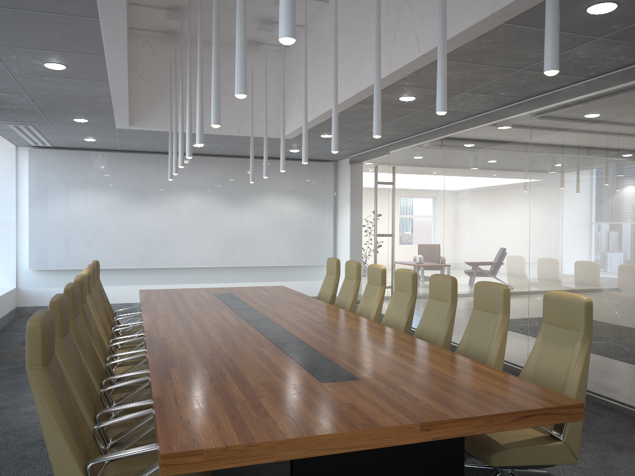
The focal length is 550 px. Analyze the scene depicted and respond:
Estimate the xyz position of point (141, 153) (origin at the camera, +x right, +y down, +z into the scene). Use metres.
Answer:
(-3.85, -1.85, 12.05)

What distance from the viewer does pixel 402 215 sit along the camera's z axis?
33.3 feet

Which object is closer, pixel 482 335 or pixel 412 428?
pixel 412 428

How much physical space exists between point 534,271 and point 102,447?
538cm

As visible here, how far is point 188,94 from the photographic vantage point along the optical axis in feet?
19.7

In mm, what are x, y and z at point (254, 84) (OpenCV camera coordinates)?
(-1098, -2676, 9589)

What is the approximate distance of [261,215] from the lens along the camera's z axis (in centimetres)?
1273

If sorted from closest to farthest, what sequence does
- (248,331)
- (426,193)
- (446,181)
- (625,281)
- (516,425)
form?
(516,425)
(248,331)
(625,281)
(446,181)
(426,193)

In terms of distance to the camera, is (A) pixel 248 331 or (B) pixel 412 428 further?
(A) pixel 248 331

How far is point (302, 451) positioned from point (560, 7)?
3584mm

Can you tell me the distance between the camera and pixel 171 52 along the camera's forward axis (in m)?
9.13

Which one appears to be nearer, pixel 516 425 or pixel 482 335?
pixel 516 425

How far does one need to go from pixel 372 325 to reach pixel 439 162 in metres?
4.25

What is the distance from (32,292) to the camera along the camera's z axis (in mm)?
11408

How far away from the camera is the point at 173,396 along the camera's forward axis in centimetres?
316

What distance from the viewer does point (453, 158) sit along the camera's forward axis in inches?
336

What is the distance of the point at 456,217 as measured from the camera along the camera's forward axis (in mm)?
8447

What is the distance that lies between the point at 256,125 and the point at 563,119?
16.8 ft

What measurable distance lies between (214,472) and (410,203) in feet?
21.7

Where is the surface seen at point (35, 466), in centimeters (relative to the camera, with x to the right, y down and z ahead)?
(-220, 178, 428)

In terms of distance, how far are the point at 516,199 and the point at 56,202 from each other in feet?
29.6

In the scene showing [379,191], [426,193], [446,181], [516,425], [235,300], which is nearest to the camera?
[516,425]

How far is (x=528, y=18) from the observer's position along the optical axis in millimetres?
4246
